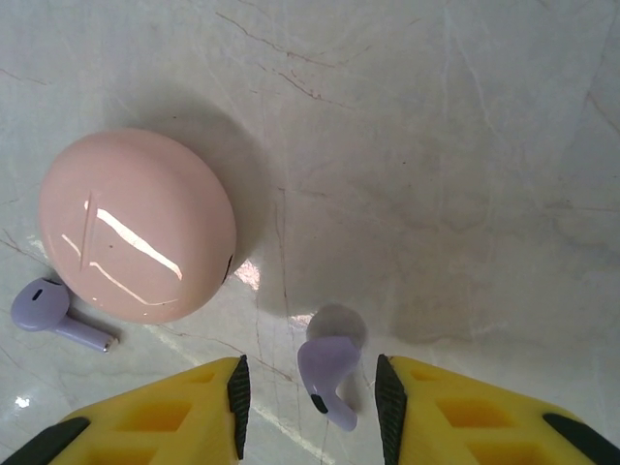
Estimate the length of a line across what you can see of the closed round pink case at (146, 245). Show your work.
Real size ≈ 4.7 cm
Opposite edges: (40, 219), (230, 267)
Apparent size = √((230 − 40)² + (267 − 219)²) = 196 px
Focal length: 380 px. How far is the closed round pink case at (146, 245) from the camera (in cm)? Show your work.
Distance = focal length × real size / apparent size = 380 × 4.7 / 196 = 9.1 cm
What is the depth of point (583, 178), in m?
0.080
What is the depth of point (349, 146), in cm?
8.8
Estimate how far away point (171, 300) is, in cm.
9.1
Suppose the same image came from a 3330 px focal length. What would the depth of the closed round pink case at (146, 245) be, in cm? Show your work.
Distance = focal length × real size / apparent size = 3330 × 4.7 / 196 = 79.9 cm
